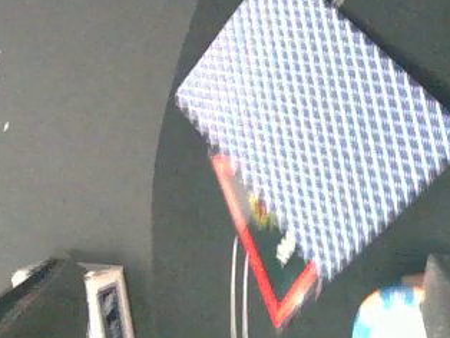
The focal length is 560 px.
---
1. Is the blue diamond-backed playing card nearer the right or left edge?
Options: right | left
right
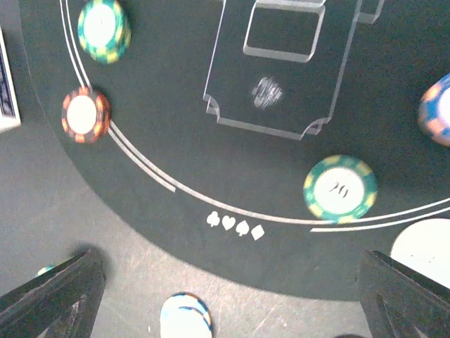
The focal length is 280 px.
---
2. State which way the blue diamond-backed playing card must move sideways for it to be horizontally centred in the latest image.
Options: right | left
right
